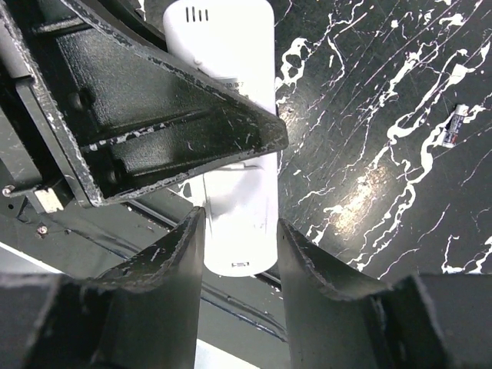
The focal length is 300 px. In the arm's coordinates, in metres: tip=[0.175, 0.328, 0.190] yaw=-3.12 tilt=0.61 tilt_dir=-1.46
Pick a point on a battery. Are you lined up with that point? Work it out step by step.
Battery: pixel (460, 114)
Going straight down, the gripper lands at: (245, 224)
Error right in the picture ≈ 0.199 m
Error up in the picture ≈ 0.050 m
Picture right, in the arm's axes = (cos(yaw), sin(yaw)) = (cos(-3.12), sin(-3.12)) = (-1.000, -0.022)
Picture up, in the arm's axes = (-sin(yaw), cos(yaw)) = (0.022, -1.000)
Move = error right × picture right + error up × picture up = 0.199 × (-1.000, -0.022) + 0.050 × (0.022, -1.000) = (-0.198, -0.054) m
Target = tip + move = (0.175, 0.328) + (-0.198, -0.054) = (-0.023, 0.274) m
Length of the move = √((-0.198)² + (-0.054)²) = 0.205 m
Lined up (within 0.02 m)? 0.205 ≥ 0.02, so no
